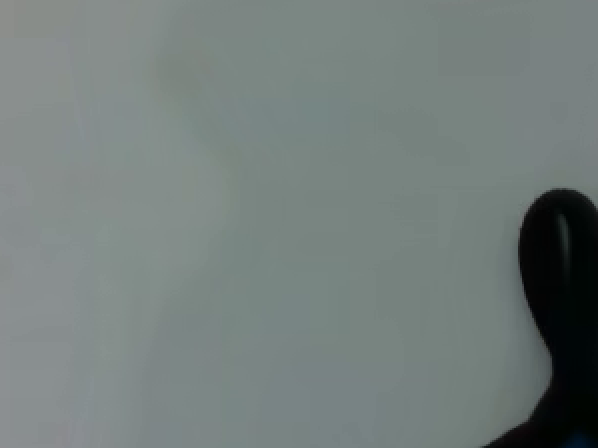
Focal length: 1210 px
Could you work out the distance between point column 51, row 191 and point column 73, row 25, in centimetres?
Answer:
3.9 centimetres.
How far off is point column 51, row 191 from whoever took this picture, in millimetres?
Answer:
241 millimetres.
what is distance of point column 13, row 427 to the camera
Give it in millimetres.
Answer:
221 millimetres.
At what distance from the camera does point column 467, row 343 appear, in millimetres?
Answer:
213 millimetres.
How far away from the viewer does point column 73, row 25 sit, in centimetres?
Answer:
25.7 centimetres.
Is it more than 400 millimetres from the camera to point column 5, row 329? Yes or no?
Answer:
No.
